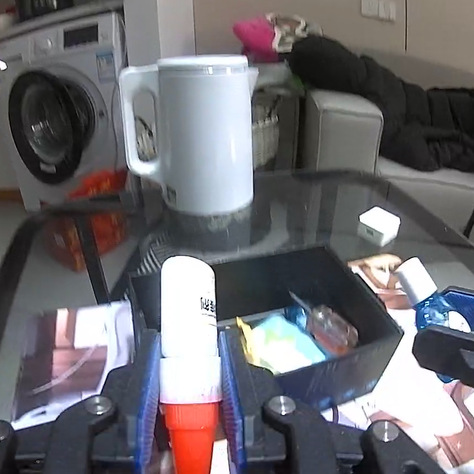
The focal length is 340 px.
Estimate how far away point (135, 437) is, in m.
0.071
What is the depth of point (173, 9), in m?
1.087
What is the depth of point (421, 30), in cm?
107.9
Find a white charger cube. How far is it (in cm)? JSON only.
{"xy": [380, 225], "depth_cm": 40.7}
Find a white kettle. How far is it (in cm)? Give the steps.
Location: (200, 167)
Opposite edges: (124, 135), (251, 135)
Size in the image = 251 - 124 = 127 px
True size ~ 18.2 cm
Depth = focal length * true size / size in the image = 340 * 18.2 / 127 = 48.7 cm
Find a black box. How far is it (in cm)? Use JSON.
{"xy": [250, 286], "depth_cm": 27.5}
